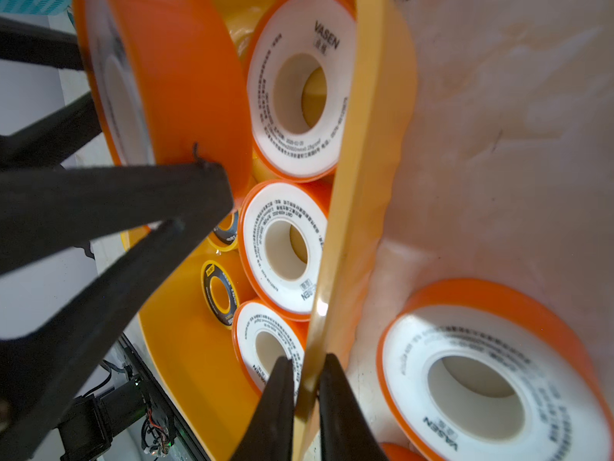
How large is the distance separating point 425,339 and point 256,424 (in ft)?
0.23

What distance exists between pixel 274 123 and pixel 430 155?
2.82 inches

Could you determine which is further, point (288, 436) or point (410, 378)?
point (410, 378)

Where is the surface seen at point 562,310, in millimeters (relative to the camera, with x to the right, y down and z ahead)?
(92, 27, 94)

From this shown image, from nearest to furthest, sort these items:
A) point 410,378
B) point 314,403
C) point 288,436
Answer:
1. point 288,436
2. point 314,403
3. point 410,378

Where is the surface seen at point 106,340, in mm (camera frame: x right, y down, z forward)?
(-48, 25, 63)

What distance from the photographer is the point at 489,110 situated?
9.4 centimetres

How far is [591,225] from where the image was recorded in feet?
0.28

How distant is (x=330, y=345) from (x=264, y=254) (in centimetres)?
6.6

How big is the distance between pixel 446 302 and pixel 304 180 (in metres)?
0.07

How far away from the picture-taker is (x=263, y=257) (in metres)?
0.14

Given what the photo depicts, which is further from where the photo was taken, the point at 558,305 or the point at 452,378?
the point at 452,378

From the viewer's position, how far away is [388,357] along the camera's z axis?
0.12 metres

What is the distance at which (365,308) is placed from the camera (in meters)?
0.15

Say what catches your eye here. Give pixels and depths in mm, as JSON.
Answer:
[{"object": "orange VASEN sealing tape", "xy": [193, 80], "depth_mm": 67}]

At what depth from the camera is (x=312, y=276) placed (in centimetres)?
13.1

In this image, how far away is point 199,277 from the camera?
218 mm

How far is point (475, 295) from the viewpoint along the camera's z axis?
9.7 centimetres
